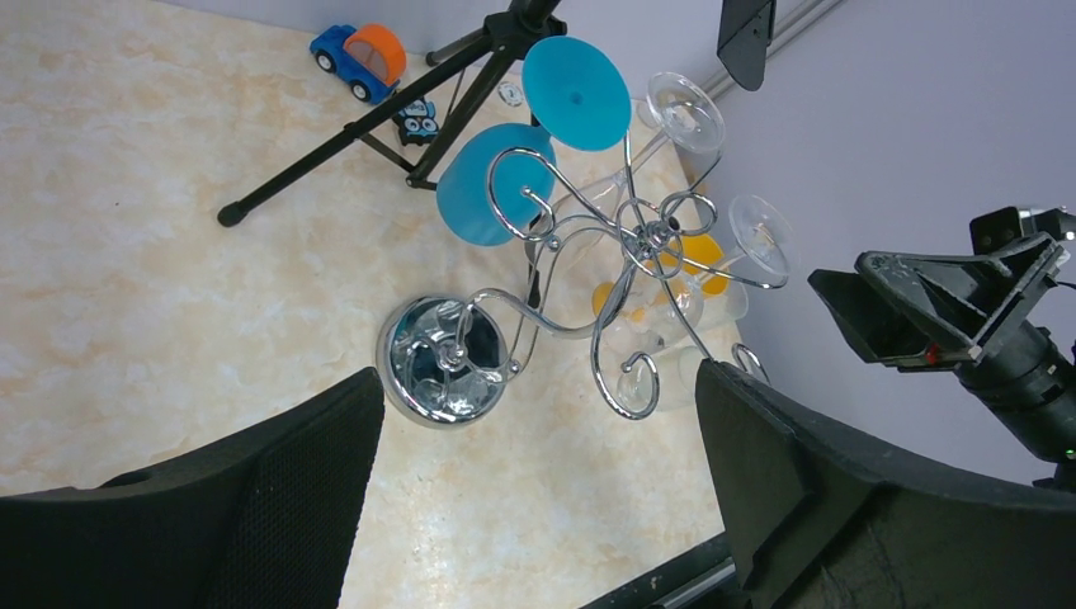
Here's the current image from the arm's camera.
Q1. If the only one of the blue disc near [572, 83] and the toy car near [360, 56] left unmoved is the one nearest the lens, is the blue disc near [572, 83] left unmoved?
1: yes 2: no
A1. 1: yes

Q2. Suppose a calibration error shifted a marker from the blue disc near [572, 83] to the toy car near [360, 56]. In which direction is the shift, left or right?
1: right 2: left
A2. 2: left

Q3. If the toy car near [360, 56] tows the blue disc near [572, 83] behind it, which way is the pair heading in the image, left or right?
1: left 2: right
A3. 1: left

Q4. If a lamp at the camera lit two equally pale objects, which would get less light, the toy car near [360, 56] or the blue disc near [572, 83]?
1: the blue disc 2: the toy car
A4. 2: the toy car

